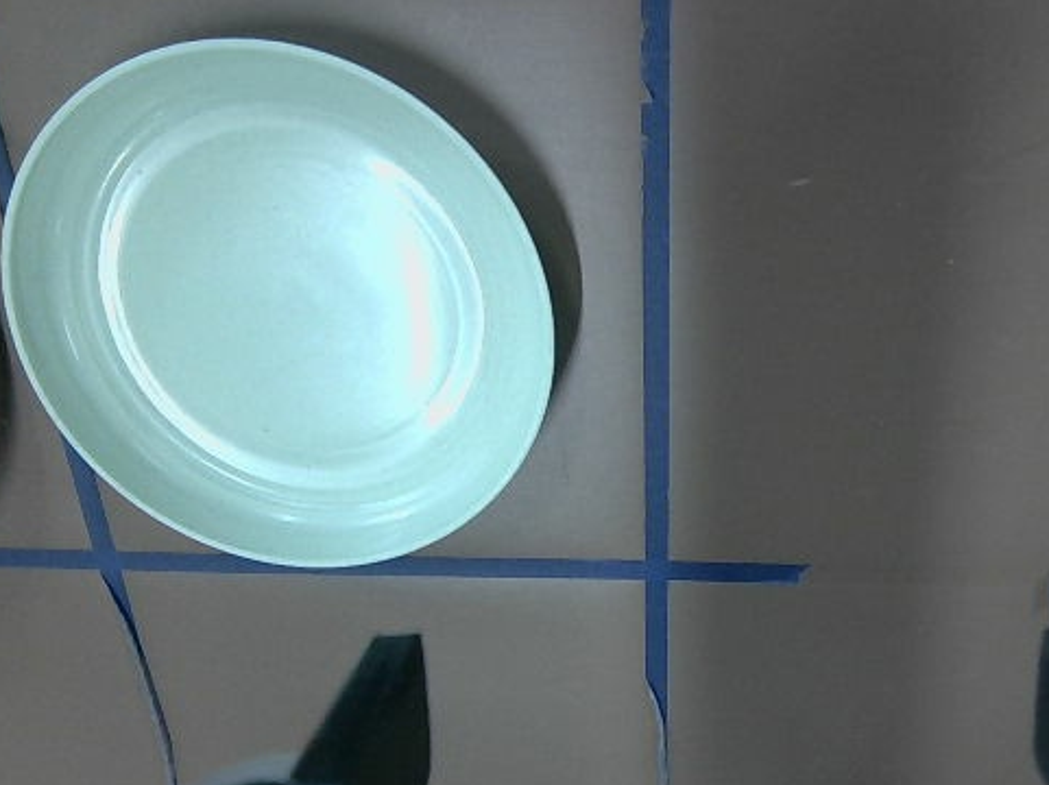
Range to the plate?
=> Depth: 379 mm.
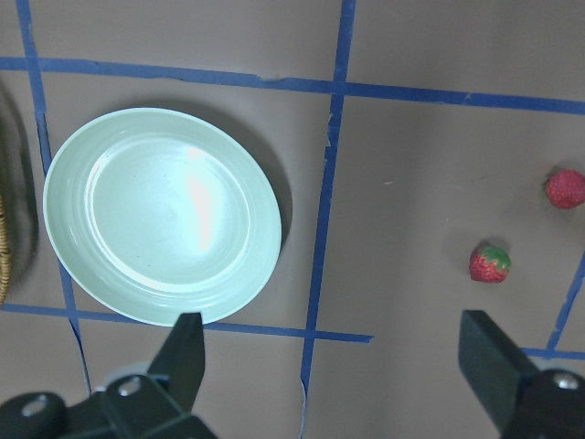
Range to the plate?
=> Depth: 368 mm.
